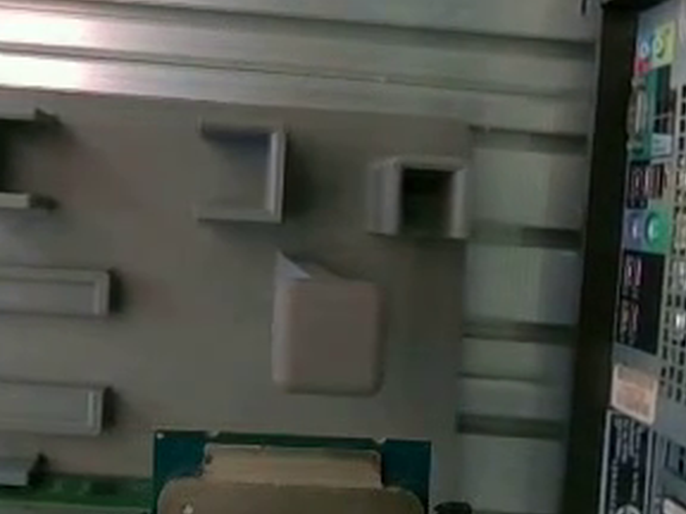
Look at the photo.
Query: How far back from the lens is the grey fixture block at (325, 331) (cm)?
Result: 24.8
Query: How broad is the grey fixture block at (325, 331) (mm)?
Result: 27
